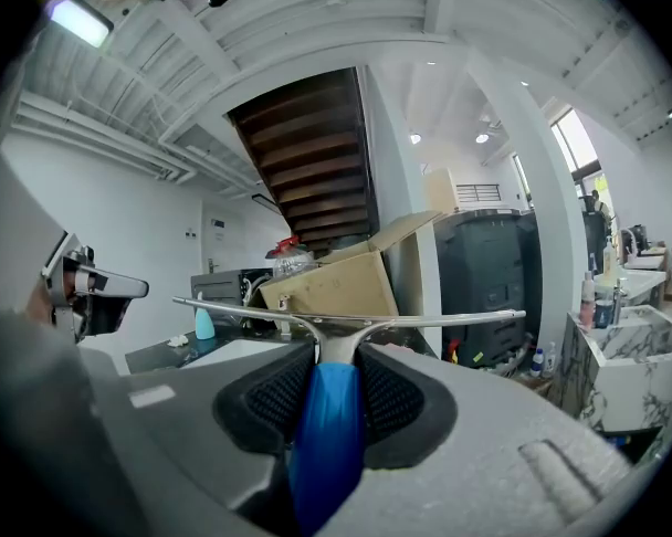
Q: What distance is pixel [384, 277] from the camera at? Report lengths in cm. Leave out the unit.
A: 57.1
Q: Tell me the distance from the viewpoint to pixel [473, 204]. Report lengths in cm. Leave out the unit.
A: 493.7
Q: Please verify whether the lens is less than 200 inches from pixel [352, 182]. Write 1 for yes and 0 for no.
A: 1
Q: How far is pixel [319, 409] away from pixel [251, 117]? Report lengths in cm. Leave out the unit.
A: 206.0
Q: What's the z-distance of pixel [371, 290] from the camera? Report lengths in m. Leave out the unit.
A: 0.579
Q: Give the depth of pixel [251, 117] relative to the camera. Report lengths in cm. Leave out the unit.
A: 117.5
